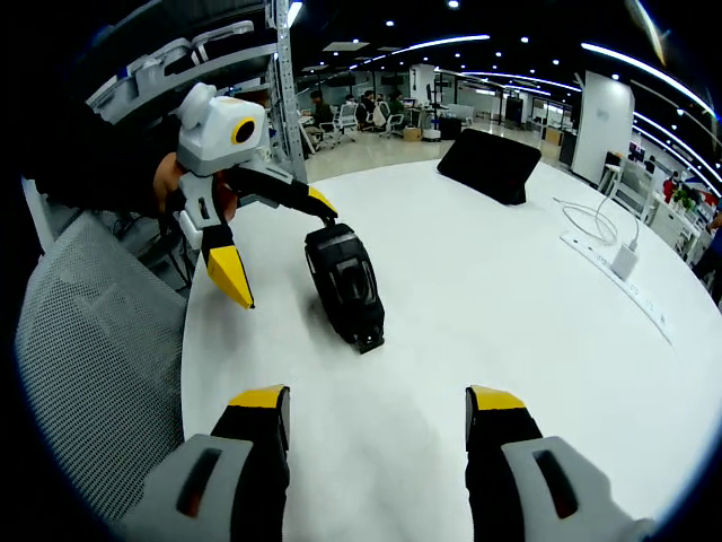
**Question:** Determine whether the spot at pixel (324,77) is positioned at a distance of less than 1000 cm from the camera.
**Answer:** Yep.

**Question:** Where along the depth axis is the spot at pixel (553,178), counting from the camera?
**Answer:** 58.9 cm.

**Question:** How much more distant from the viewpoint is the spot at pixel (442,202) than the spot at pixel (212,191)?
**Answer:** 25.6 cm.

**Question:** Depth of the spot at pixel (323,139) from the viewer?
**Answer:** 421.0 cm.

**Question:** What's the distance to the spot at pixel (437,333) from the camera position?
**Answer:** 21.4 cm.

